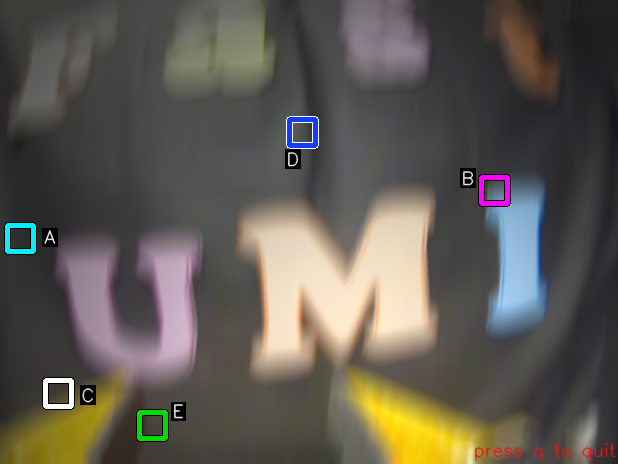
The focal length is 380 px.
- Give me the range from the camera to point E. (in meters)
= 0.591
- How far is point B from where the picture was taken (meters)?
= 0.707
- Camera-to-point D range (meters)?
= 0.666
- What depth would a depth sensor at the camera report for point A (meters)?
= 0.602
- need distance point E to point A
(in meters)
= 0.504
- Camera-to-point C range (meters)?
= 0.576
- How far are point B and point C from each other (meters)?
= 0.998
